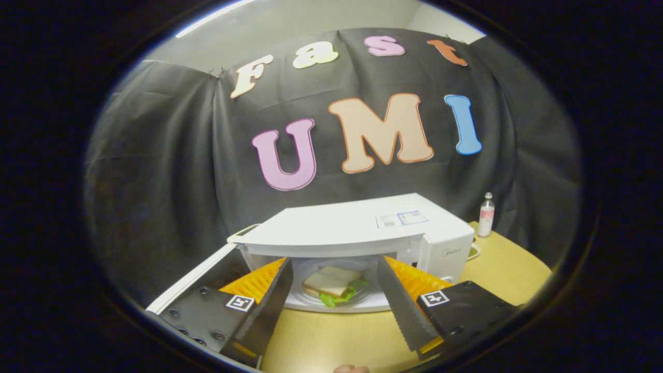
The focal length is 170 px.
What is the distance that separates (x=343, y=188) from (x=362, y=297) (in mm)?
435

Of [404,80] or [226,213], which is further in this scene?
[226,213]

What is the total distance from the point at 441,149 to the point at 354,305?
65.2 cm

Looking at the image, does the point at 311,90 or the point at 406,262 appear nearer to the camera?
the point at 406,262

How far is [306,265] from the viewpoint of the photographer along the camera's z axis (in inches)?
17.19

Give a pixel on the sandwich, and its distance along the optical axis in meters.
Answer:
(331, 285), 0.333 meters

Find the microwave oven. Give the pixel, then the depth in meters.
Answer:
(357, 228), 0.270 meters

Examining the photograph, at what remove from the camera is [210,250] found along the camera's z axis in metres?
0.619

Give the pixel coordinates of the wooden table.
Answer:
[331,342]

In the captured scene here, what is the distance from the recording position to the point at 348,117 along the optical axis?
570mm

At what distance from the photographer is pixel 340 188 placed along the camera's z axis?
632mm

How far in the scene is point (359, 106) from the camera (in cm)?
55.5

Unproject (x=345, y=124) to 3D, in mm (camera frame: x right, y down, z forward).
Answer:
(50, -280, 578)

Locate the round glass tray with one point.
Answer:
(311, 300)

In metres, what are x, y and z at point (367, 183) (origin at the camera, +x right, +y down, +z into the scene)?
(0.131, -0.030, 0.609)

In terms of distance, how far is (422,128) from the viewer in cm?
52.7

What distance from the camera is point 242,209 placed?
0.718 meters

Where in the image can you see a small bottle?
[485, 214]

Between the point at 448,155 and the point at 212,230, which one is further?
the point at 212,230

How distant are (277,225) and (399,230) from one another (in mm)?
258

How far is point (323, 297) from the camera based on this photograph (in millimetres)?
301

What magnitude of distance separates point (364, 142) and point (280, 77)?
54.7 centimetres
